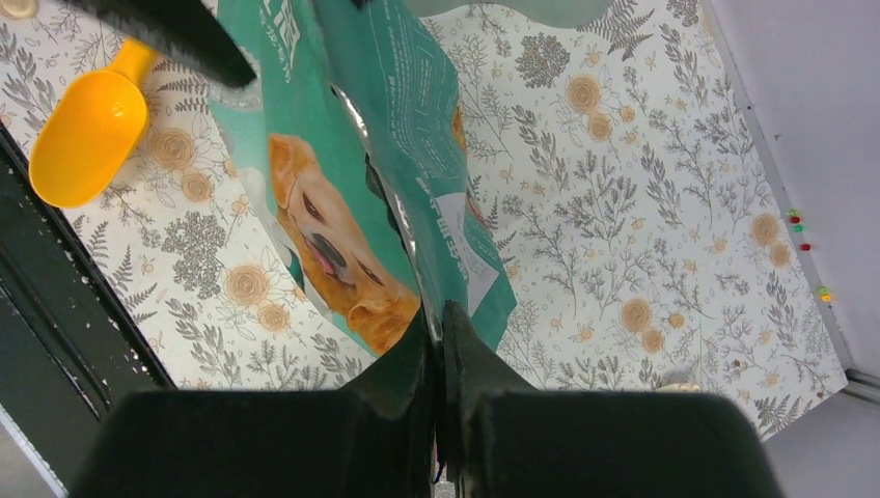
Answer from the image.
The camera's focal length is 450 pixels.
[request] How far from the camera would you say the scoop handle is?
[A] 15.1 cm [B] 38.2 cm [C] 24.0 cm [D] 60.8 cm
[reply] B
[request] In this wrist-cam shot, is the scoop handle on the left or the right side of the fingers?
[A] left [B] right
[reply] A
